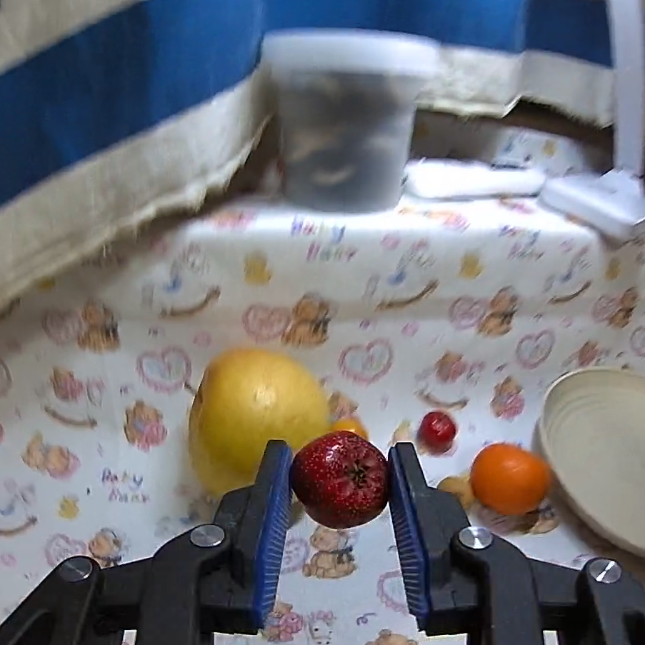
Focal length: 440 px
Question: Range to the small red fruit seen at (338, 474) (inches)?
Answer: 4

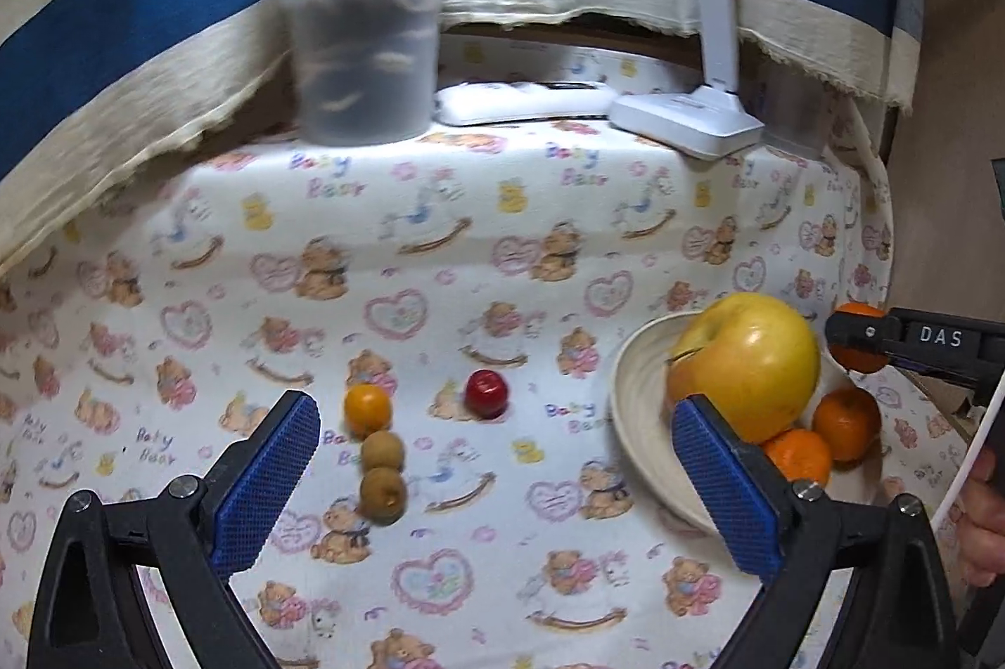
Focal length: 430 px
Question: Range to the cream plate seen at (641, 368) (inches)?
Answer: 11

